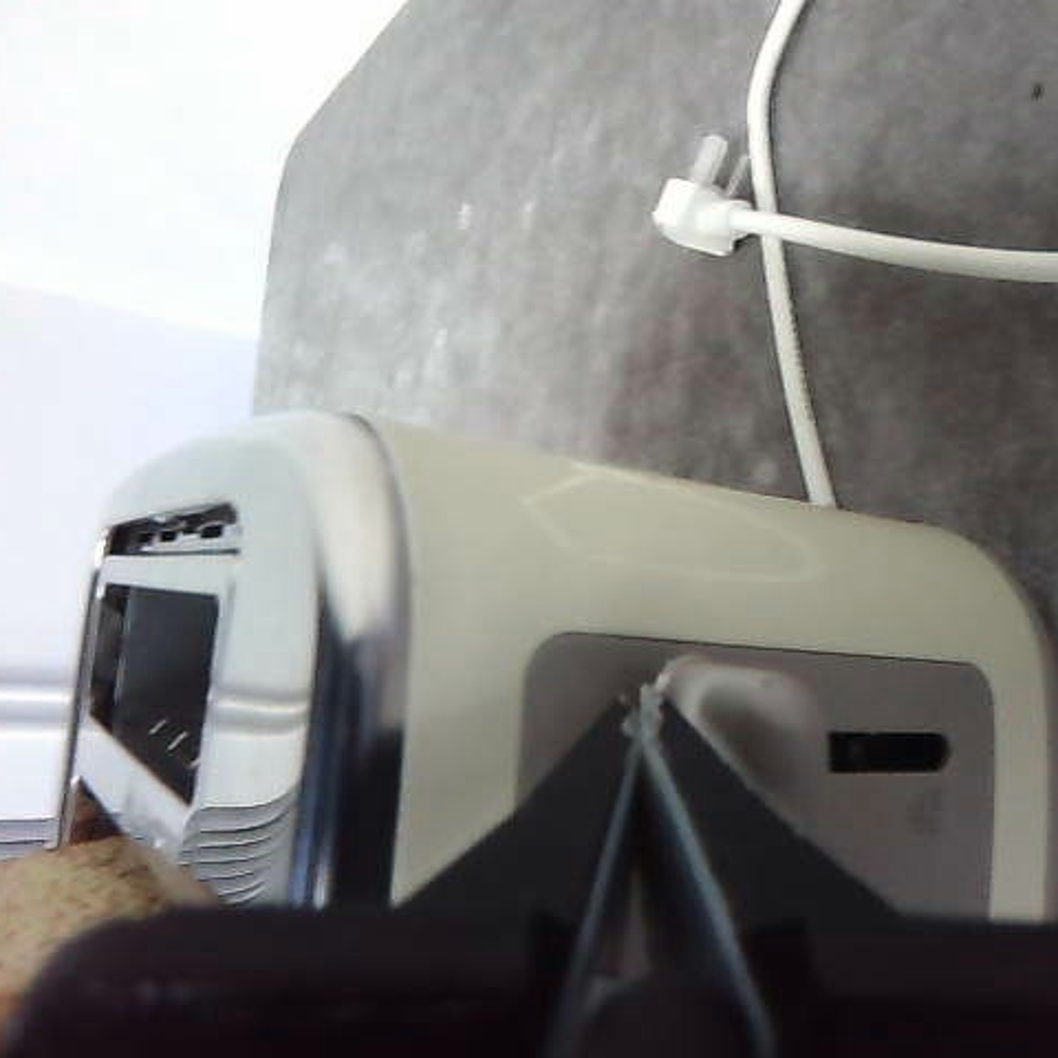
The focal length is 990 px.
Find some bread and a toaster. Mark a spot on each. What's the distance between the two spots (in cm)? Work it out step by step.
Bread: at (12, 909), depth ≈ 21.6 cm
Toaster: at (360, 622), depth ≈ 13.4 cm
Offset in the image plane ≈ 12.3 cm
Depth offset = 21.6 − 13.4 = 8.2 cm
Distance = √(offset in the image plane² + depth offset²) = √(12.3² + 8.2²) = 14.8 cm
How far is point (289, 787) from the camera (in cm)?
13.6
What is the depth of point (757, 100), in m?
0.358
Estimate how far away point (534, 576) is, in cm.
14.9
